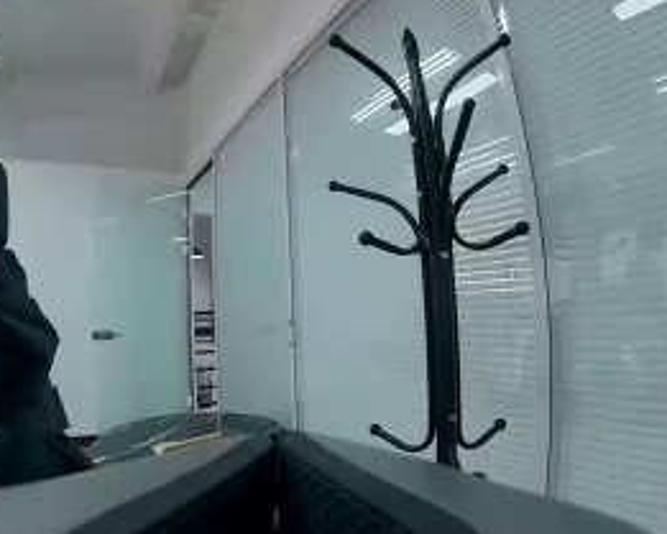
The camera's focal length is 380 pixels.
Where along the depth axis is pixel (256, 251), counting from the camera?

Close to 221.4 centimeters.

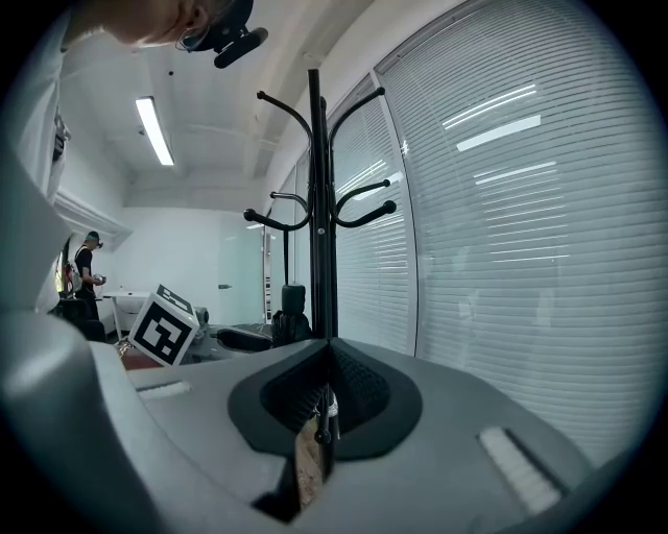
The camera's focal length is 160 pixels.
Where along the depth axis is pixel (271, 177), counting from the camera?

Close to 259.1 centimeters.

